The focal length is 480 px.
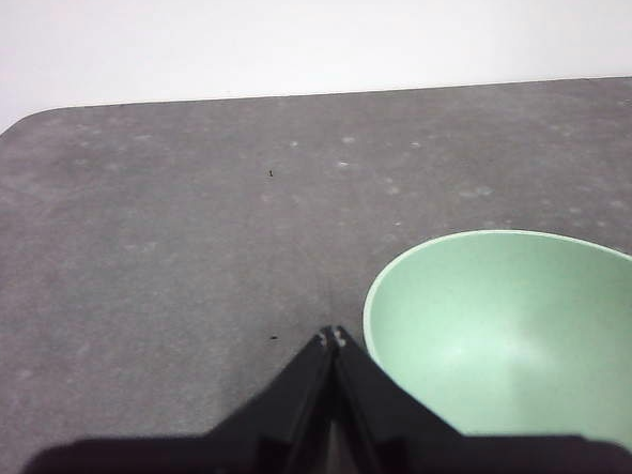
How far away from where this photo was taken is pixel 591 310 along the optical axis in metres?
0.25

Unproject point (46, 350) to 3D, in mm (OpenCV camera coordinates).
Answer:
(-168, 71, 309)

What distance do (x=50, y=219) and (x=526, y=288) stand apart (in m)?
0.41

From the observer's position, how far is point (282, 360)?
11.55 inches

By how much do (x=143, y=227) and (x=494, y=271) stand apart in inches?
11.97

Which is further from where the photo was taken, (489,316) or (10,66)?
(10,66)

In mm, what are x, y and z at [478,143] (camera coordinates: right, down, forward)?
(193, -110, 572)

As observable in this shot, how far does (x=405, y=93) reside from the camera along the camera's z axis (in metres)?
0.77

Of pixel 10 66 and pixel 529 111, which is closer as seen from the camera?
pixel 529 111

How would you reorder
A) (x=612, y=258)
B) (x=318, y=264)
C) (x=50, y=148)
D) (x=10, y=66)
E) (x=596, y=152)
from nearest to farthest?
(x=612, y=258), (x=318, y=264), (x=596, y=152), (x=50, y=148), (x=10, y=66)

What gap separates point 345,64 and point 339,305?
0.53 metres

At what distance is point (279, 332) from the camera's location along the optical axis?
31.4 cm

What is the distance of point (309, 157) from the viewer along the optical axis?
0.56 metres

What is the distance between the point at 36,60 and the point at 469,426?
75.8cm

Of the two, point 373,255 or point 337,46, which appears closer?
point 373,255

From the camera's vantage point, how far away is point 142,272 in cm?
37.7

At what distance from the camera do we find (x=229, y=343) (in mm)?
307

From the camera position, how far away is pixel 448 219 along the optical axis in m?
0.43

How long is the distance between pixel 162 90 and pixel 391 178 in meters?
0.43

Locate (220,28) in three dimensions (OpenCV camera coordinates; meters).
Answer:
(-0.137, -0.301, 0.714)

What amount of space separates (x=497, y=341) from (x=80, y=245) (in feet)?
1.10

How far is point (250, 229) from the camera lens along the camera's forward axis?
42.7 cm

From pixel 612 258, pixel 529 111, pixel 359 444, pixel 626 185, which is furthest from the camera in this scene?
pixel 529 111
